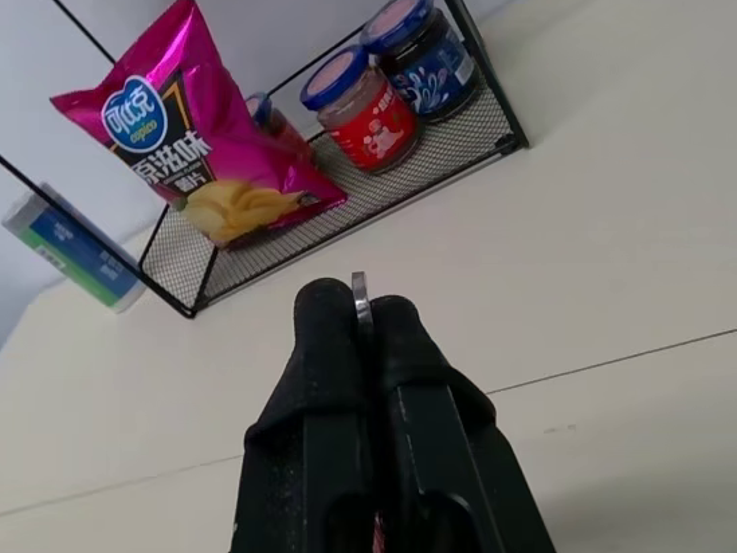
The jam jar at pixel 353,98: how wide? Tell me briefly. Approximately 5.4 centimeters.
Need to know how long the jam jar at pixel 353,98 is before moving on. Answer in a sentence. I'd say 9.3 centimeters.
What's the depth of the jam jar at pixel 353,98 in this frame? Tell me briefly. Looks like 36.8 centimeters.
